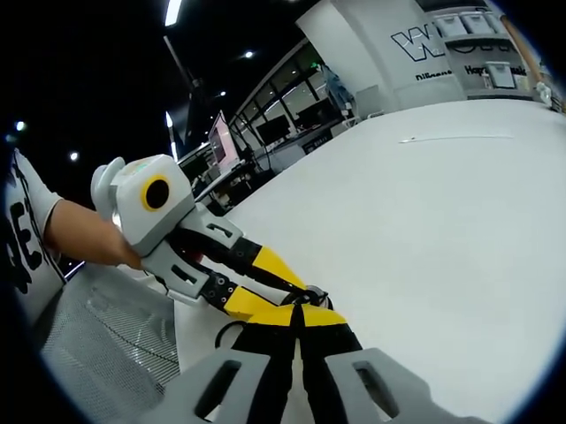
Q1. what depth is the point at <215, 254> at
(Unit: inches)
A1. Depth: 6.4 inches.

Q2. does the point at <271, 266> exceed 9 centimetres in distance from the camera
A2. yes

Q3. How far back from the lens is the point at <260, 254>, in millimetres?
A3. 155 millimetres or so.

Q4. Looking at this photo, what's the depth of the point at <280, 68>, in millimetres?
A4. Its depth is about 2794 millimetres.

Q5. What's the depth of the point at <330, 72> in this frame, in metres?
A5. The point at <330, 72> sits about 1.725 metres away.

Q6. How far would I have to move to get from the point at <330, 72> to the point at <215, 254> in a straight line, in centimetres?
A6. Around 242.1 centimetres.

